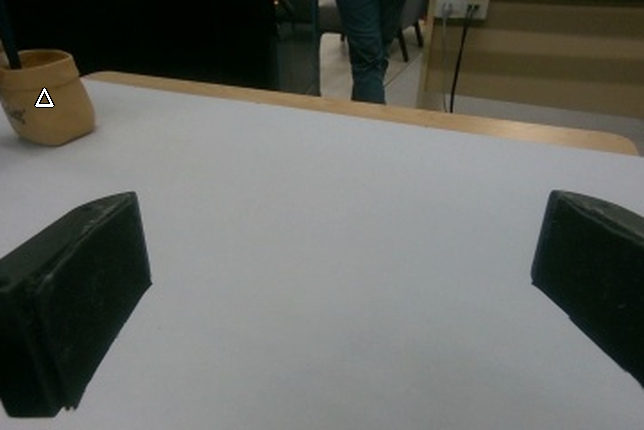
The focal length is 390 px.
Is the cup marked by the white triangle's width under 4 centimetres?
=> Nope
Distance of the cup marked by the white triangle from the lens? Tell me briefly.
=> Maybe 36.7 centimetres.
